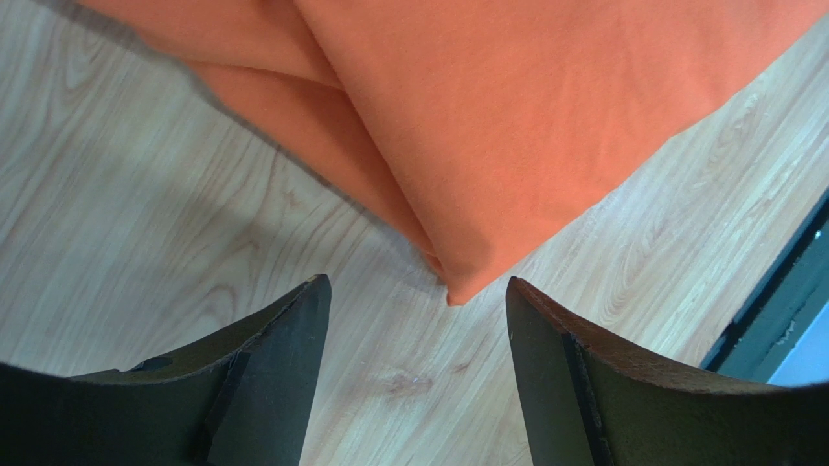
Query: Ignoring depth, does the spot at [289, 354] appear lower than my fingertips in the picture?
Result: yes
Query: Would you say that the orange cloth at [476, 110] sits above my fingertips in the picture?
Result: yes
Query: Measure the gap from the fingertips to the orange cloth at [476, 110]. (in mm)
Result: 64 mm
